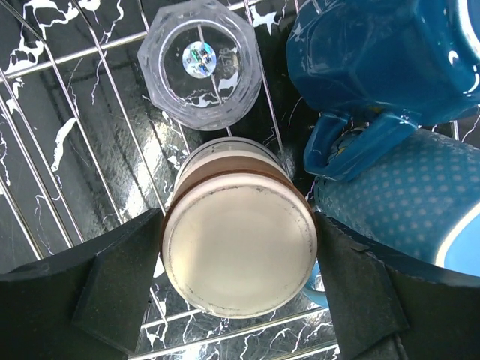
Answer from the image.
(1) hey, quick one: if someone slid the blue cup at (414, 202) over to the dish rack at (310, 319), would it be getting closer to the camera or farther from it? Format: JSON
Solution: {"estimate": "farther"}
(2) From the blue cup at (414, 202), is the dish rack at (310, 319) down or up in the frame? Format: JSON
Solution: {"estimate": "down"}
(3) To bring the dish rack at (310, 319) into line with the stationary gripper, toward which side of the picture should it be moved? Format: JSON
Solution: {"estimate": "left"}
(4) Along the image's horizontal axis, which side of the jaws does the blue cup at (414, 202) fall on? Format: JSON
Solution: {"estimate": "right"}
